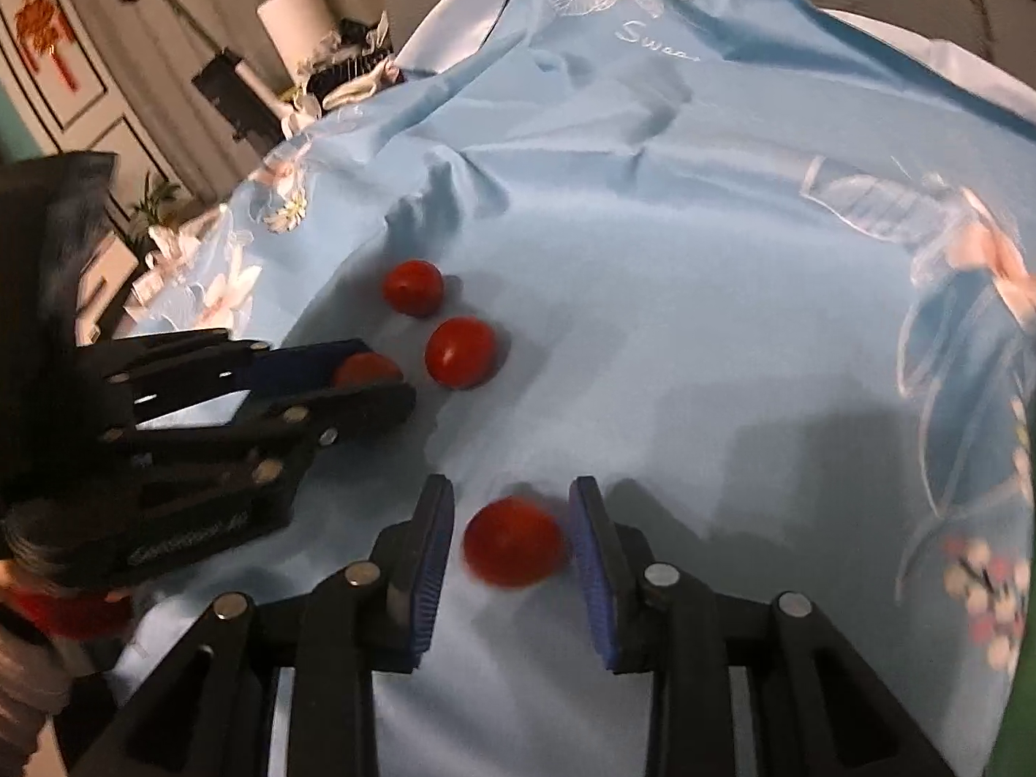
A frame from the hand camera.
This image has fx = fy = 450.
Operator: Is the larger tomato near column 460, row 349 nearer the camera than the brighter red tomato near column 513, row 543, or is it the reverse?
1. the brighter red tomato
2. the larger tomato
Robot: 1.
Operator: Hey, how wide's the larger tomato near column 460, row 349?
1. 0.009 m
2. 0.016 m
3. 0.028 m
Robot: 3.
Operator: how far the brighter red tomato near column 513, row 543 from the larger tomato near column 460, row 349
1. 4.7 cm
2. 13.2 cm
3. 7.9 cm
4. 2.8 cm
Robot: 3.
